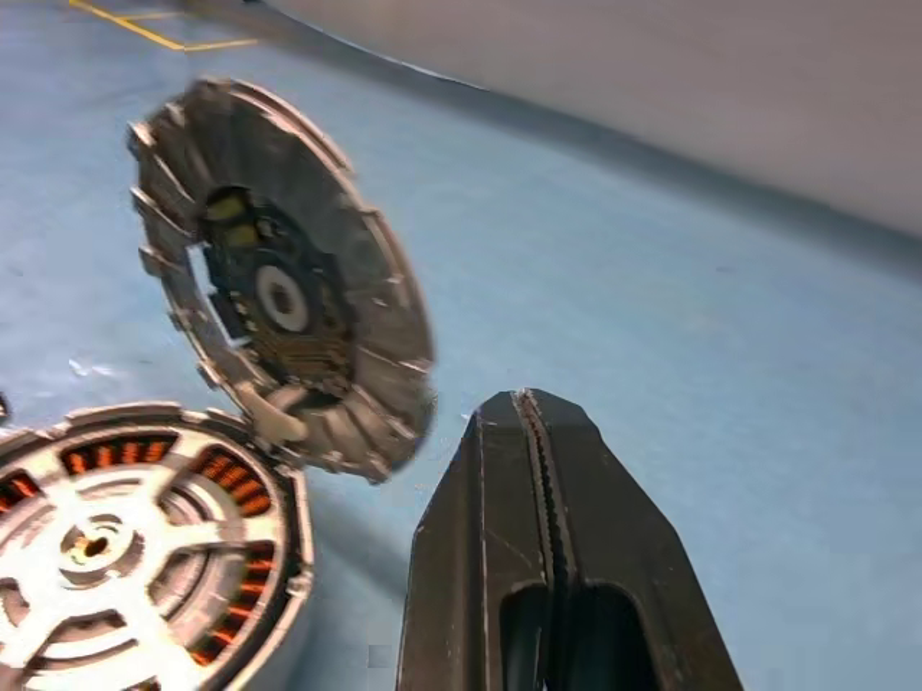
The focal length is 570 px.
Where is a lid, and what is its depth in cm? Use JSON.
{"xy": [309, 327], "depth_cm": 13.1}
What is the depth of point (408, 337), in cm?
11.0
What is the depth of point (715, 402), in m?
0.256
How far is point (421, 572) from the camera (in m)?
0.064
